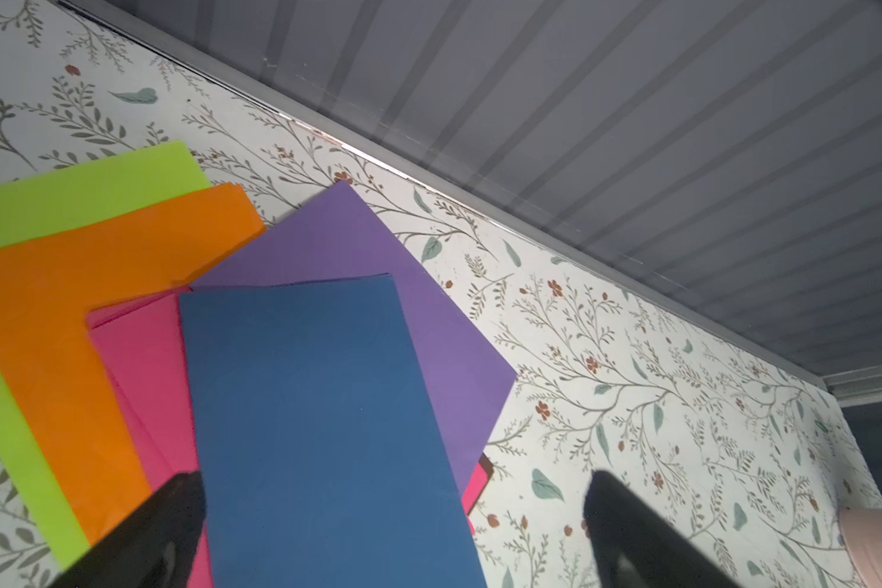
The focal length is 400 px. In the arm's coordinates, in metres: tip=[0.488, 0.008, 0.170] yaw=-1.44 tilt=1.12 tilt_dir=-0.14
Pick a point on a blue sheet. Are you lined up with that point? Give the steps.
Blue sheet: pixel (340, 536)
Going straight down, the gripper lands at: (249, 519)
Offset right in the picture: about 0.051 m
Offset up in the picture: about -0.007 m
Picture right, in the arm's axes = (cos(yaw), sin(yaw)) = (cos(-1.44), sin(-1.44)) = (0.130, -0.991)
Picture up, in the arm's axes = (-sin(yaw), cos(yaw)) = (0.991, 0.130)
Move = offset right * picture right + offset up * picture up = 0.051 * (0.130, -0.991) + (-0.007) * (0.991, 0.130) = (0.000, -0.051) m
New position = tip + move = (0.488, 0.008) + (0.000, -0.051) = (0.488, -0.043) m
Length of the move = sqrt(0.000^2 + (-0.051)^2) = 0.051 m
Lined up (within 0.02 m)? 0.051 >= 0.02, so no
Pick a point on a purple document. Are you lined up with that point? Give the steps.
Purple document: pixel (332, 240)
Going straight down, the gripper lands at: (249, 519)
Offset right in the picture: about 0.030 m
Offset up in the picture: about 0.171 m
Picture right, in the arm's axes = (cos(yaw), sin(yaw)) = (cos(-1.44), sin(-1.44)) = (0.130, -0.991)
Picture up, in the arm's axes = (-sin(yaw), cos(yaw)) = (0.991, 0.130)
Move = offset right * picture right + offset up * picture up = 0.030 * (0.130, -0.991) + 0.171 * (0.991, 0.130) = (0.173, -0.007) m
New position = tip + move = (0.488, 0.008) + (0.173, -0.007) = (0.661, 0.001) m
Length of the move = sqrt(0.173^2 + (-0.007)^2) = 0.173 m
Lined up (within 0.02 m)? 0.173 >= 0.02, so no
